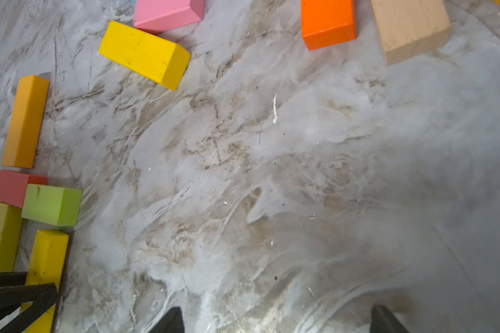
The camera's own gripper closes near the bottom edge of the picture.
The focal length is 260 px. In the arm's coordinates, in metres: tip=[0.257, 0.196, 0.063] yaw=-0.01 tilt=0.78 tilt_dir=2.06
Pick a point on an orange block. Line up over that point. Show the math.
Orange block: pixel (26, 121)
Where the gripper would land: (319, 292)
Gap right in the image ≈ -0.296 m
Gap up in the image ≈ 0.128 m
Image right, in the arm's axes = (cos(yaw), sin(yaw)) = (cos(-0.01), sin(-0.01)) = (1.000, -0.010)
Image up, in the arm's axes = (-sin(yaw), cos(yaw)) = (0.010, 1.000)
Move = gap right · image right + gap up · image up = -0.296 · (1.000, -0.010) + 0.128 · (0.010, 1.000) = (-0.295, 0.131) m
Goal = tip + move = (0.257, 0.196) + (-0.295, 0.131) = (-0.038, 0.327) m
Length of the move = √((-0.295)² + 0.131²) = 0.323 m
Lined up to begin with (within 0.02 m)? 0.323 ≥ 0.02, so no
